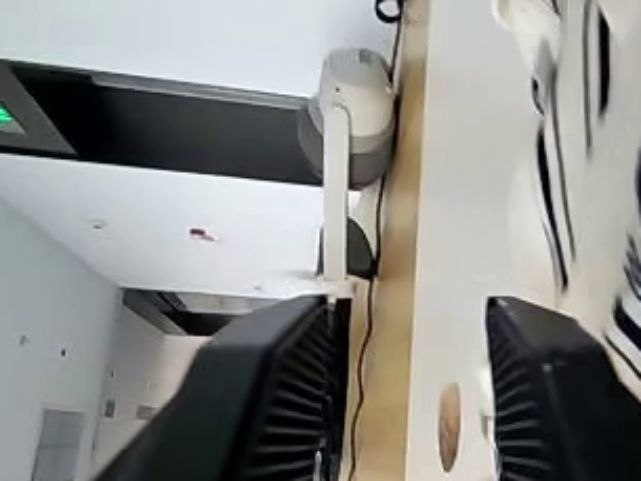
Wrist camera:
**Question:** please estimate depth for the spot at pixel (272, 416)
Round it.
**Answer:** 0.07 m.

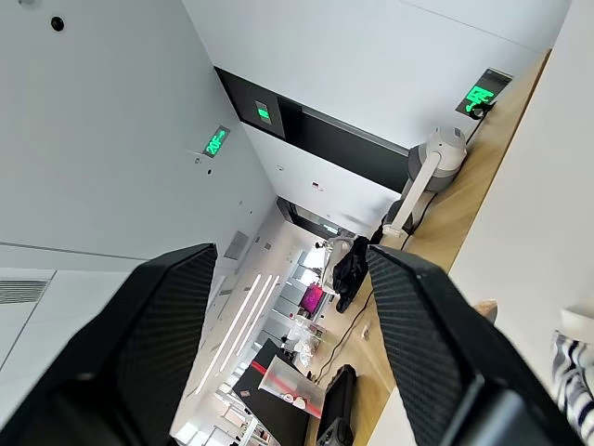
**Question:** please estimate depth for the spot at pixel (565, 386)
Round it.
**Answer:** 0.16 m.

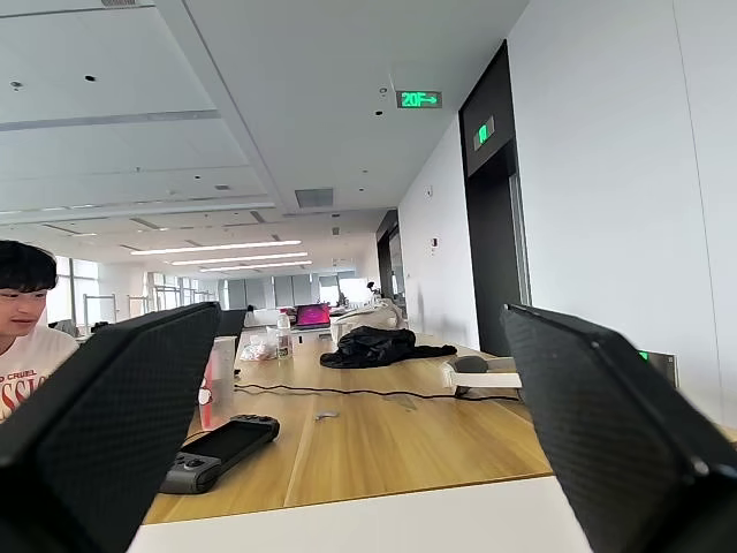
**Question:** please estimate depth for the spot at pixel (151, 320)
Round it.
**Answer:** 0.07 m.

